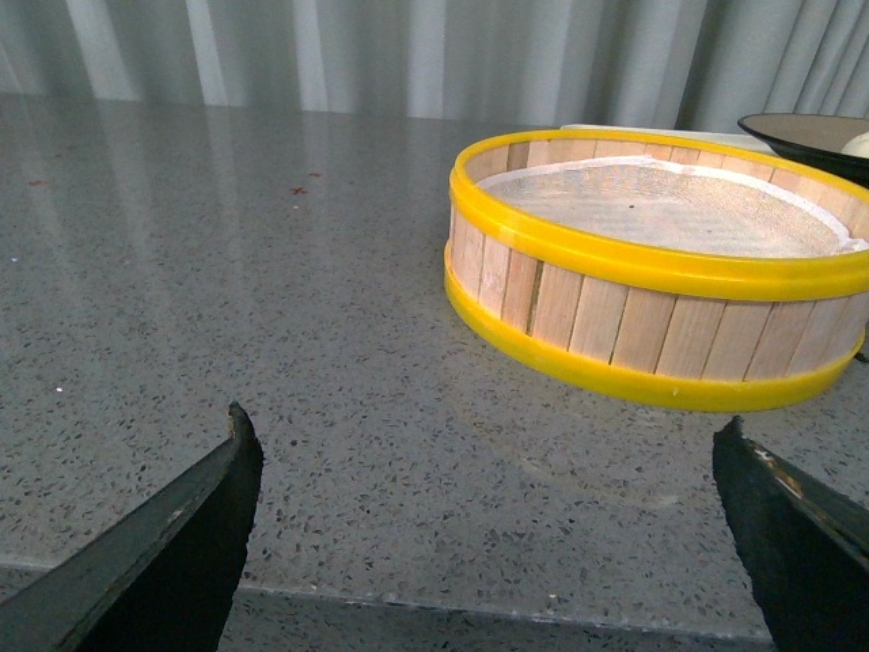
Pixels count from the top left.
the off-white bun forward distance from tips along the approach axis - 328mm
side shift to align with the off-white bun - 300mm to the right
